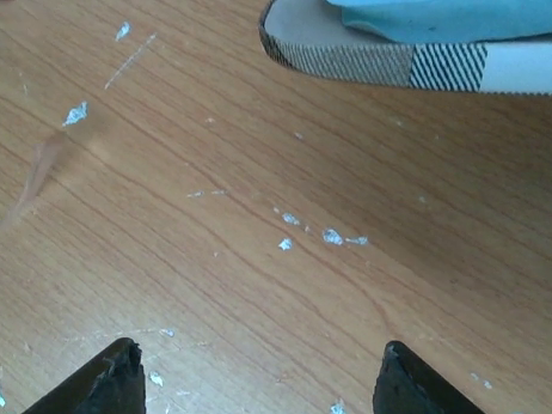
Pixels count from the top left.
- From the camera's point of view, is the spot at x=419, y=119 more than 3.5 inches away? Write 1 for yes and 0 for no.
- 1
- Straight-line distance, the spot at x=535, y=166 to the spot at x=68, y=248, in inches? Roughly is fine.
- around 7 inches
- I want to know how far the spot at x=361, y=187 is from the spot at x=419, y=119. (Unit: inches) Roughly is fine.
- around 1 inch
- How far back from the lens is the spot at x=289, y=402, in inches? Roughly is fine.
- around 6 inches
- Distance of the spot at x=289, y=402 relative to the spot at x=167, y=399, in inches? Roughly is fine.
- around 2 inches
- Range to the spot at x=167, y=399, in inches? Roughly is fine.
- around 7 inches
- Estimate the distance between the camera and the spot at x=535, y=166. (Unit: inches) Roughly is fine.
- around 6 inches
